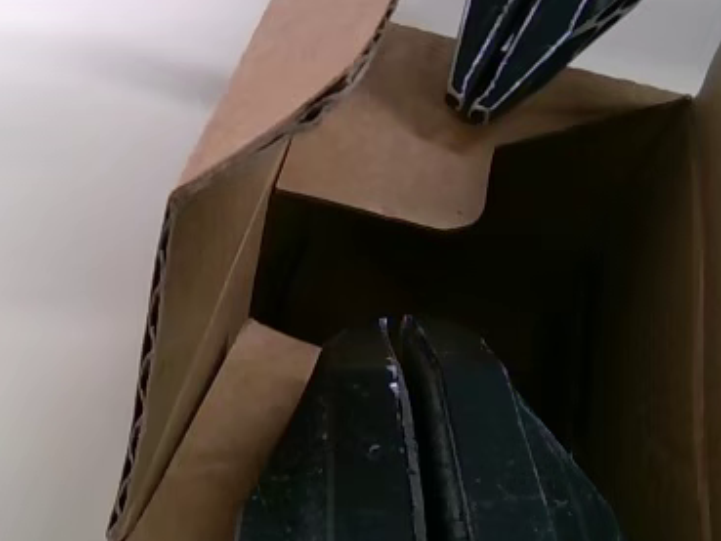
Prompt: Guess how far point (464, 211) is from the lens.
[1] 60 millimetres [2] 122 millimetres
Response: [2]

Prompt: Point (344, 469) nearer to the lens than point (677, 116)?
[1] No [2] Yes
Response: [2]

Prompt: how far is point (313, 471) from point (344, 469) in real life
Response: 3 millimetres.

